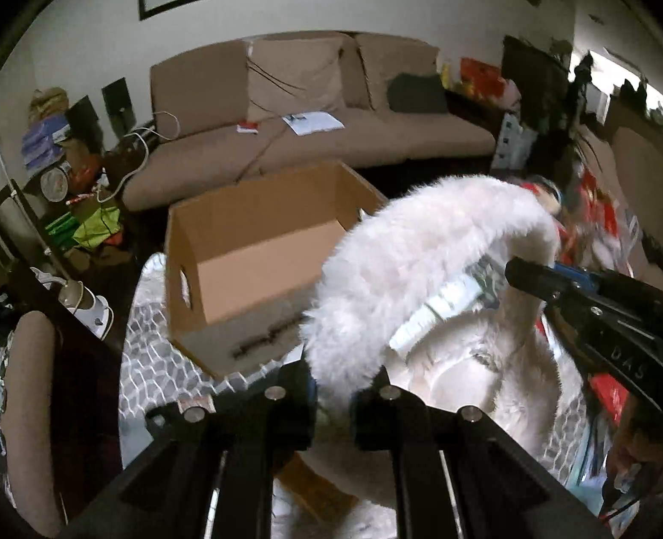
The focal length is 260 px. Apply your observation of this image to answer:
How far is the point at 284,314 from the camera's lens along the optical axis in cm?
35.3

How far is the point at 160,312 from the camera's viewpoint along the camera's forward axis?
0.442 metres

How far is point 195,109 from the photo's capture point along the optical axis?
3.625 feet

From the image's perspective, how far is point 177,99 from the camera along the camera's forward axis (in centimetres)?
103.7

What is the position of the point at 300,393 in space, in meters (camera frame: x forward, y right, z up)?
(0.079, -0.010, -0.041)

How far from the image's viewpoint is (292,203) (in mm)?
533

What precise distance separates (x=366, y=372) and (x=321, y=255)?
1.454 feet

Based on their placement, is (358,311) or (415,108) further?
(415,108)

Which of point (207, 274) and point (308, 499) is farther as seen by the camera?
point (207, 274)

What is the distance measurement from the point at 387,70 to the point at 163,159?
4.273 ft

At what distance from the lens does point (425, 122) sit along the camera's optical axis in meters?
1.172

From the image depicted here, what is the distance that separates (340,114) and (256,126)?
0.430 metres

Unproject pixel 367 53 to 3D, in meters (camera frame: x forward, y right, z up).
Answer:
(1.125, 0.203, 1.233)

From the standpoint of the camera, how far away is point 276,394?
3.02 inches

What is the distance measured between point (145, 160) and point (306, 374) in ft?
4.618

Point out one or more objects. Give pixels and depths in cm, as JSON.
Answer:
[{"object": "patterned rug", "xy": [156, 365], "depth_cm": 37.0}, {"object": "tan sofa", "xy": [318, 139], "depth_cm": 98.9}, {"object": "open cardboard box", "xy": [259, 246], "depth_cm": 54.2}]

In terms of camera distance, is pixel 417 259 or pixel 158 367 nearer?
pixel 417 259

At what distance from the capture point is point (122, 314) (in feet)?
2.876
